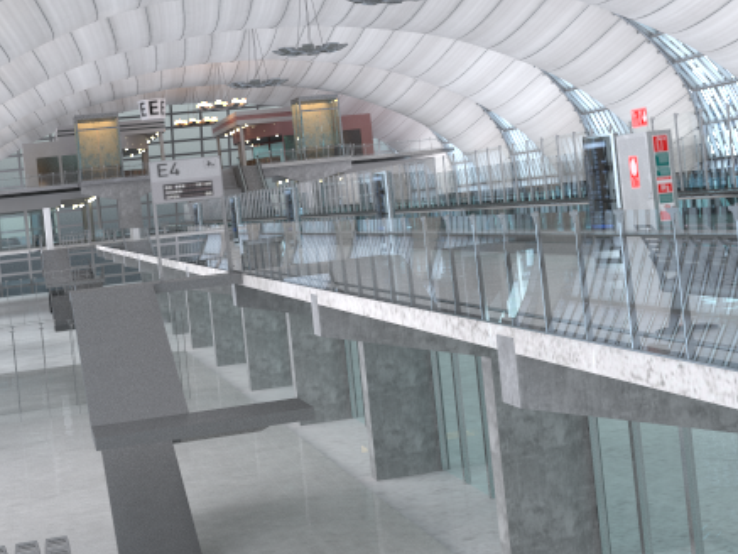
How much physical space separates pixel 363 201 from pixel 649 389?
3451cm

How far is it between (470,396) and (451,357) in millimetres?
1206

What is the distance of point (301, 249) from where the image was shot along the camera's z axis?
2466 cm

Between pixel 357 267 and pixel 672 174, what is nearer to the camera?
pixel 672 174

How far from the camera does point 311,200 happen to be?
57.6m

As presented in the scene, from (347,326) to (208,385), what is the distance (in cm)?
3279

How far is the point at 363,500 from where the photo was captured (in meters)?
31.9

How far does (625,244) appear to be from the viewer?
11053mm

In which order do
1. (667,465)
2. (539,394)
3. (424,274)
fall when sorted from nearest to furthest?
(539,394), (424,274), (667,465)

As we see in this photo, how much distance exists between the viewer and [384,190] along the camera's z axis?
33.9m

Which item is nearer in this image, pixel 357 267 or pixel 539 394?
pixel 539 394

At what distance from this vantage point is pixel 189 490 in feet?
116

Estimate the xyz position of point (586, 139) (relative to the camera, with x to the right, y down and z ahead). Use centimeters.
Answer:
(308, -194, 2094)

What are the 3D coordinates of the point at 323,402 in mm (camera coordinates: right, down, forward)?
(-1305, 3652, 44300)

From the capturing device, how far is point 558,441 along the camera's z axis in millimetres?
24798

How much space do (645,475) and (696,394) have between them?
42.4ft

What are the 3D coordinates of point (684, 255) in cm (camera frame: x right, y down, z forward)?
(214, -14, 1005)

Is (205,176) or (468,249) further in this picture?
(205,176)

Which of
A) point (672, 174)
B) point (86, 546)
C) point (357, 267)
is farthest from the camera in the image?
point (86, 546)

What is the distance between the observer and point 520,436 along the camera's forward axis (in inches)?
970

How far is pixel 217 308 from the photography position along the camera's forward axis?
209 feet

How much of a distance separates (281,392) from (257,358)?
6.61 ft

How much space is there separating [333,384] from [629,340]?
3337 cm
